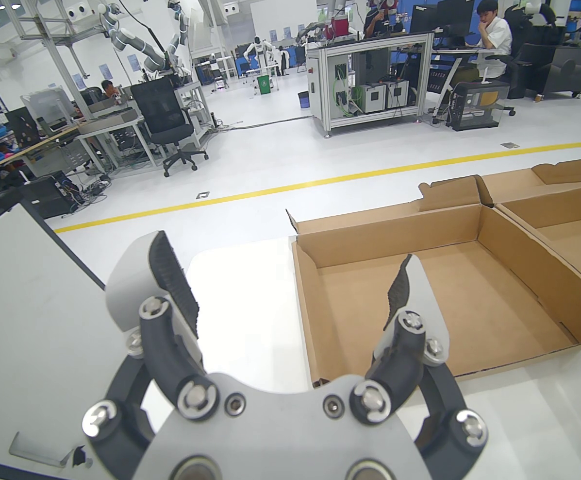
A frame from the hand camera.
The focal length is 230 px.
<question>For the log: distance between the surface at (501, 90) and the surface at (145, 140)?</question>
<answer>approx. 14.0 feet</answer>
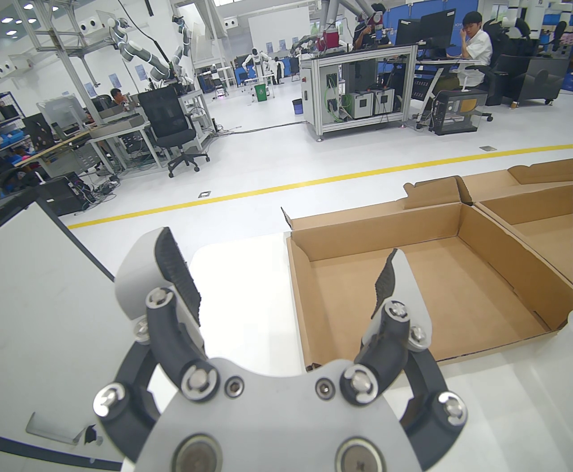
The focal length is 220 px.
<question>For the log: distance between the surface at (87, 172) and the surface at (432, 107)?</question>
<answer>approx. 16.9 feet</answer>
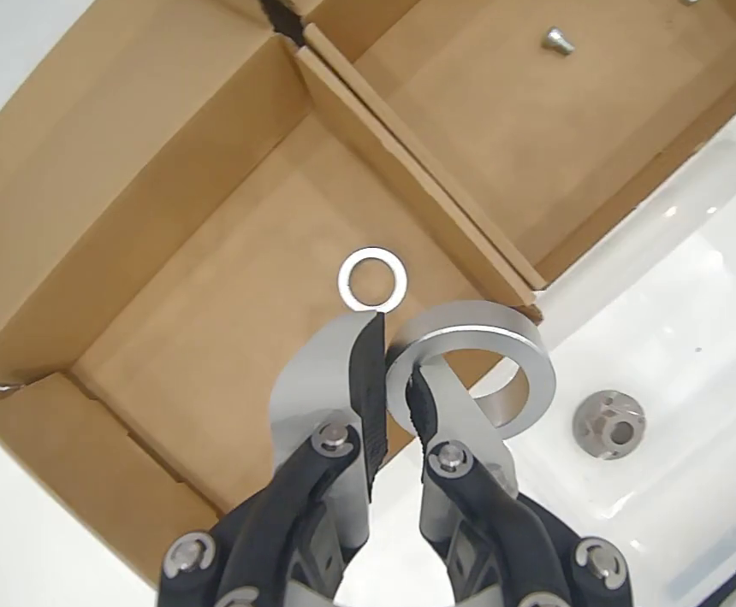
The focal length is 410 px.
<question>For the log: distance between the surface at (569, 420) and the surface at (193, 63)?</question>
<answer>approx. 1.2 feet</answer>
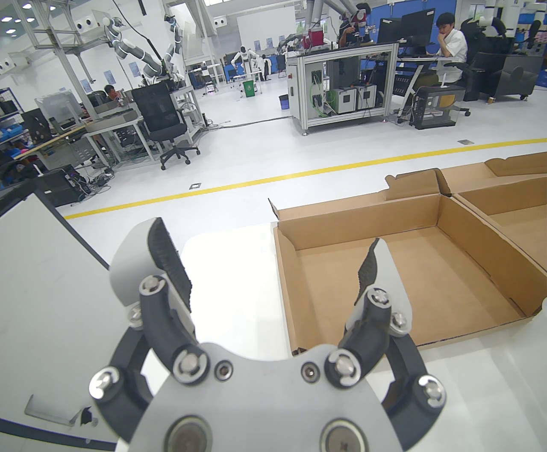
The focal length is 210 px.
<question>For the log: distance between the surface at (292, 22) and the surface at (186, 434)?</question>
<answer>approx. 24.5 feet</answer>
